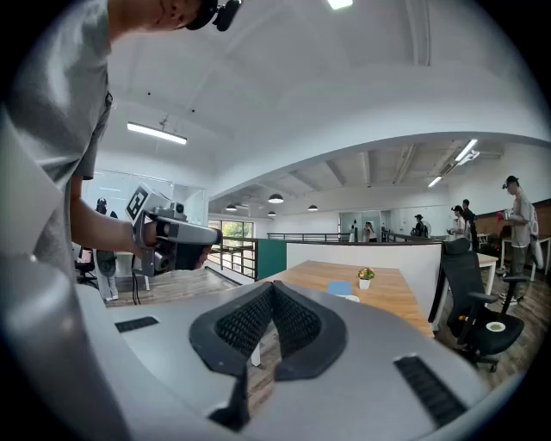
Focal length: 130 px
Camera distance of pixel <218, 201>? Measure in m. Roughly is fine.
Answer: 5.7 m
How far away does pixel <362, 189> sit from the point where this was shot? Measure in m. Roughly is fine.
Answer: 5.7 m
i need the depth for pixel <273, 205>
Measure in m. Roughly is fine.
Answer: 7.3 m
is the camera less than 2 m away from pixel <370, 264>
Reply YES or NO.
Answer: YES
12 m — is pixel <359, 180> closer than that to the camera? Reply YES or NO.
Answer: YES
How much is the distance from pixel <218, 201> to pixel <182, 286>? Measure in m. Roughly is fine.
Answer: 4.2 m
